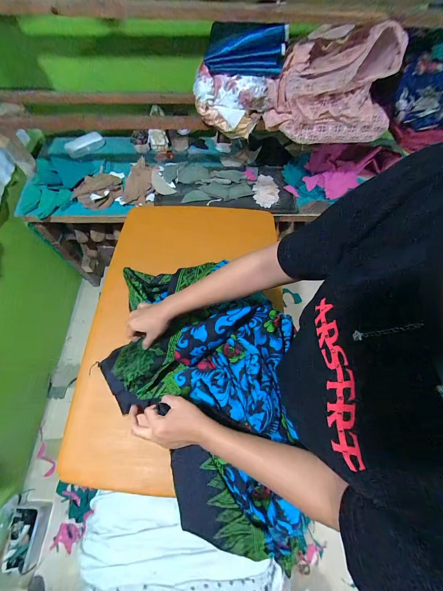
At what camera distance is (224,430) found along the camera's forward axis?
15.37 inches

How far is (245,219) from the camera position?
849 mm

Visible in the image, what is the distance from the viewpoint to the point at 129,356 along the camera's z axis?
1.827 ft

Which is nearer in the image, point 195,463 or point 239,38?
point 195,463

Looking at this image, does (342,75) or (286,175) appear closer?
(342,75)

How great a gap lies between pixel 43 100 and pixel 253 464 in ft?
3.97

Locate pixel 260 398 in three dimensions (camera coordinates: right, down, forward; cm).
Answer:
(7.7, 20.3, 49.4)

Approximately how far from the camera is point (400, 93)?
649mm

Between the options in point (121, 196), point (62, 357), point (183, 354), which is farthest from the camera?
point (62, 357)

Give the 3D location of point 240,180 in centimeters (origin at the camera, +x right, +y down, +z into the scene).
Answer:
(7.2, -44.0, 95.8)

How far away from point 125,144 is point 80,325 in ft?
3.12

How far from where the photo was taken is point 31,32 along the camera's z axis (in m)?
0.76

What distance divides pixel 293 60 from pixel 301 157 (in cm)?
41.8

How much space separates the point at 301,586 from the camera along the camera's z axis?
0.90 meters

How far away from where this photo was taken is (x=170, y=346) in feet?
1.79

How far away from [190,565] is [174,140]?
4.174 ft

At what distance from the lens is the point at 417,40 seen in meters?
0.58

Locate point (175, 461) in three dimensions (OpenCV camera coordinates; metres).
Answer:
(-0.078, 0.282, 0.423)

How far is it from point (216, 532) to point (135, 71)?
1.40m

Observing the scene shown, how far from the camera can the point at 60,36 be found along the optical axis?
0.77m

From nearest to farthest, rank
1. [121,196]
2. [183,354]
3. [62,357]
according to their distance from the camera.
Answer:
[183,354]
[121,196]
[62,357]

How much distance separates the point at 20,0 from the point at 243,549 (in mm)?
1173
